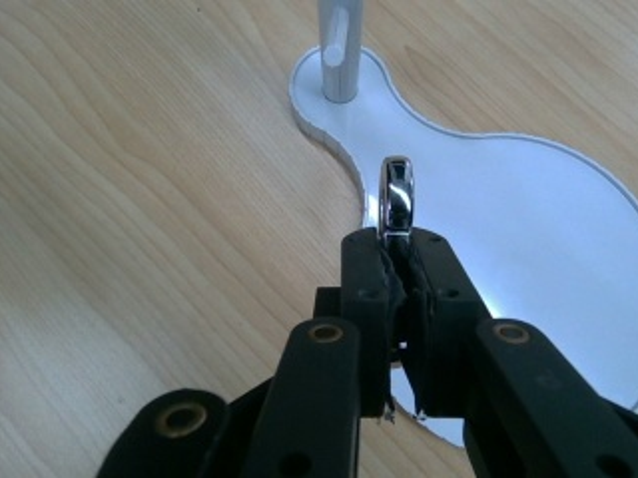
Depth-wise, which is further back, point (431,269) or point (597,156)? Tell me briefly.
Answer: Point (597,156) is farther.
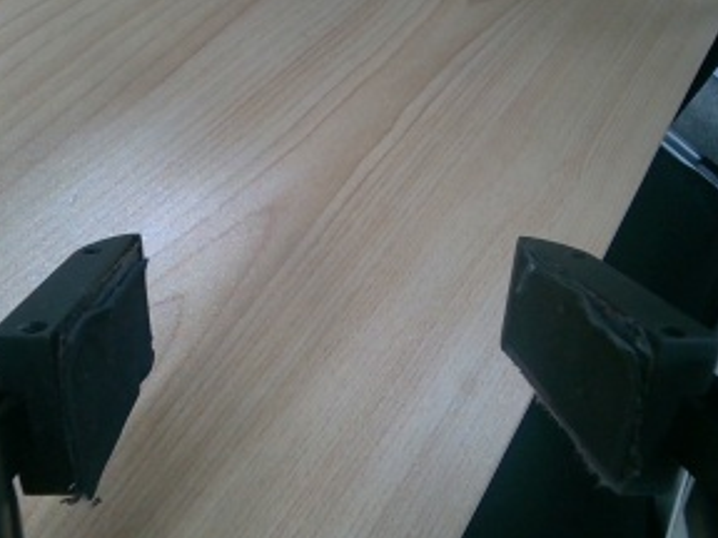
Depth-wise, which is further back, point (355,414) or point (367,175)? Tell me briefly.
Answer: Point (367,175) is farther.
